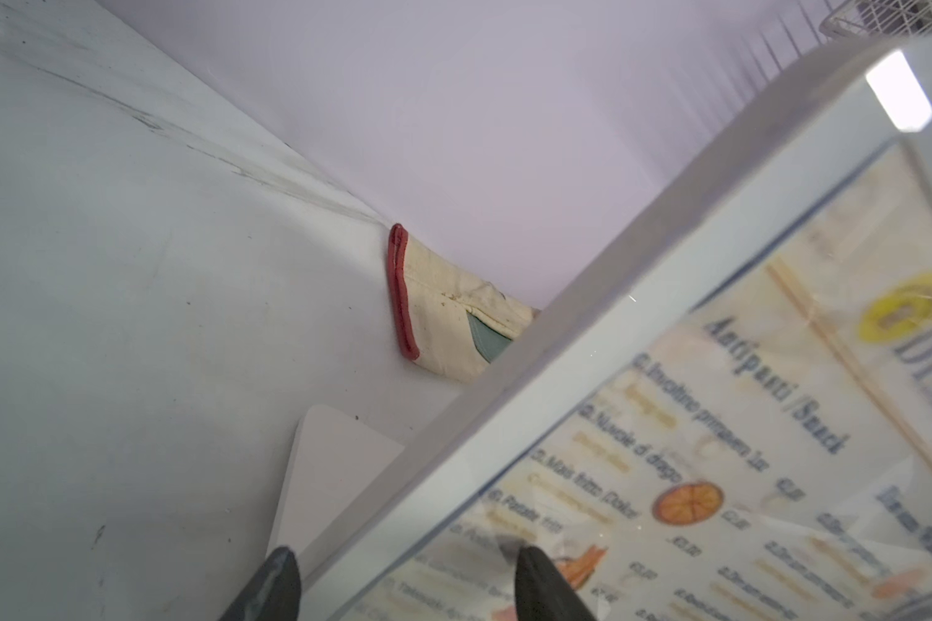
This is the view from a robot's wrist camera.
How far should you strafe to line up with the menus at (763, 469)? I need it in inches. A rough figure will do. 3 in to the right
